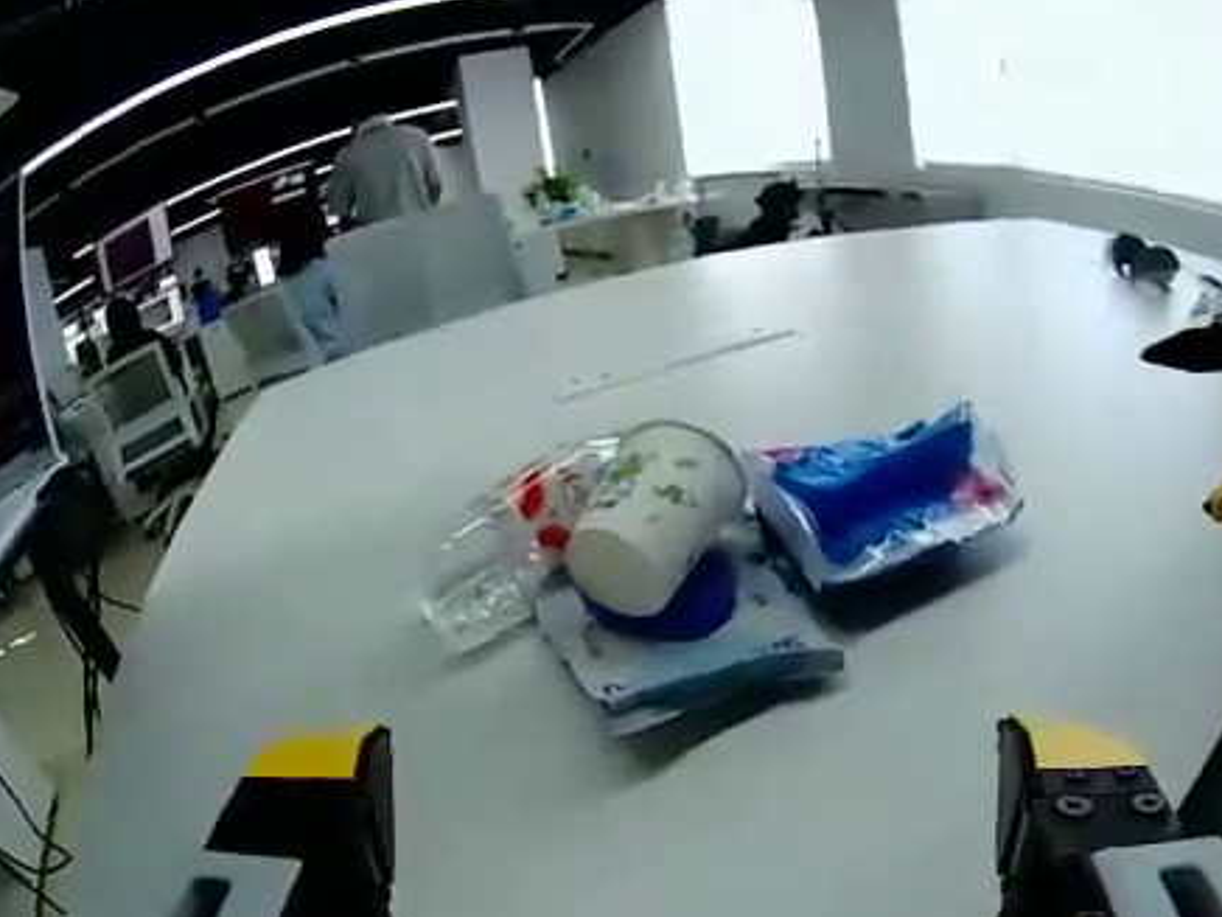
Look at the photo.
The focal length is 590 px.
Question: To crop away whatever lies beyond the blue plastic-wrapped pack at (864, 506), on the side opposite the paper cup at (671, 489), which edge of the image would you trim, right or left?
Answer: right

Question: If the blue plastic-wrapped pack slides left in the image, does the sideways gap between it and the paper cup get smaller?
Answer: yes

